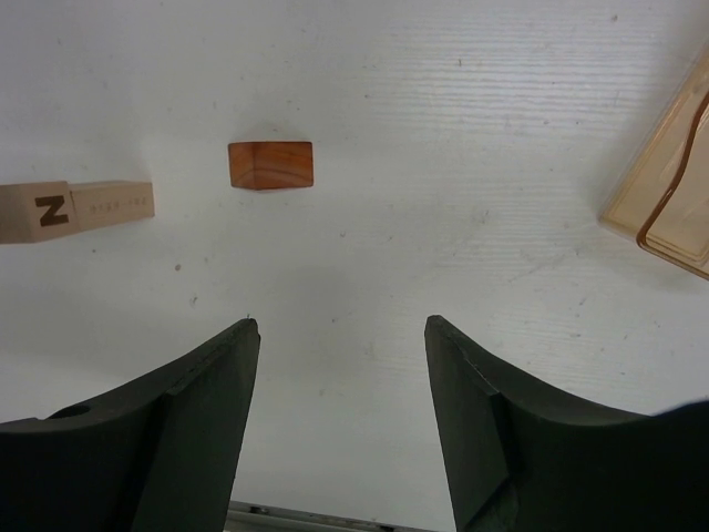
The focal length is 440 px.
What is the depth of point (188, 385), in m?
0.09
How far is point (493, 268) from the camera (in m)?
0.29
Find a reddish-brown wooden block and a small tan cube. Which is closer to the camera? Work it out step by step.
Reddish-brown wooden block: pixel (259, 165), depth ≈ 27.1 cm
Small tan cube: pixel (36, 210), depth ≈ 22.0 cm
Depths: 22.0 < 27.1
Answer: small tan cube
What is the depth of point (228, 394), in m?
0.11
